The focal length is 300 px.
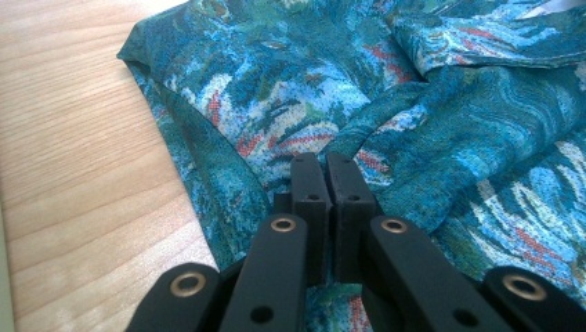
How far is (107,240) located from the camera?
0.10 meters

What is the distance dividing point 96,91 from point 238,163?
0.292ft

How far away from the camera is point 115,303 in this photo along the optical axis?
3.72 inches

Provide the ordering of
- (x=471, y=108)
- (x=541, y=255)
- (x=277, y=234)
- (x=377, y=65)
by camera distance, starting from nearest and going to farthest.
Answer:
(x=277, y=234), (x=541, y=255), (x=471, y=108), (x=377, y=65)

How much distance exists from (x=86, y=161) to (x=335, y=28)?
0.14 m

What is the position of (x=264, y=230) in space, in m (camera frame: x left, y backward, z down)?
(0.006, -0.070, 0.015)

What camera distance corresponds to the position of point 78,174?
117 millimetres

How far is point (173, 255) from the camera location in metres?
0.10

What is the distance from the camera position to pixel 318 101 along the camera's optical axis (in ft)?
0.39

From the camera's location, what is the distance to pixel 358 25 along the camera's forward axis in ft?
0.53

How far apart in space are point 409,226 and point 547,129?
8.0 centimetres

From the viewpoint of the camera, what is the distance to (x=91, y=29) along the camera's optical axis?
0.16 meters

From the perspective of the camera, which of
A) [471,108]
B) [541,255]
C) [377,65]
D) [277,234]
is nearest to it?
[277,234]

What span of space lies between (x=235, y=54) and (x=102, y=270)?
0.322 feet

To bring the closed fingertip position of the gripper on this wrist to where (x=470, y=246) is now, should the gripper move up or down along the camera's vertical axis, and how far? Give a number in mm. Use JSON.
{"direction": "down", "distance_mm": 19}

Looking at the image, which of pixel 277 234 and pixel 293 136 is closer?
pixel 277 234

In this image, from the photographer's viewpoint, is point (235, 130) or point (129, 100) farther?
point (129, 100)

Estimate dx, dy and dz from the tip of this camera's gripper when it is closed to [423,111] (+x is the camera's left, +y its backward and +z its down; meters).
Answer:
(-0.041, -0.003, -0.028)

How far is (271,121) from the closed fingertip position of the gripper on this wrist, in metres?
0.03

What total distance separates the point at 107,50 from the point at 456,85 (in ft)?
0.55

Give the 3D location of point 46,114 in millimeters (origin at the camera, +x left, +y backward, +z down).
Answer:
(108, -131, -23)

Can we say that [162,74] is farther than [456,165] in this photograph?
Yes

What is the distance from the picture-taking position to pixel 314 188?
0.08 m

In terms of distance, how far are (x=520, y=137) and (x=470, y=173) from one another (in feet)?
0.08

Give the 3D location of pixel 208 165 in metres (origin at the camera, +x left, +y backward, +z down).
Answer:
(0.028, -0.099, 0.000)

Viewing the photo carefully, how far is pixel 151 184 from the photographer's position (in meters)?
0.12

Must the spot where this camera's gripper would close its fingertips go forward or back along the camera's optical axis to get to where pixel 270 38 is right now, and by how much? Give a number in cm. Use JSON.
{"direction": "forward", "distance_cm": 3.4}
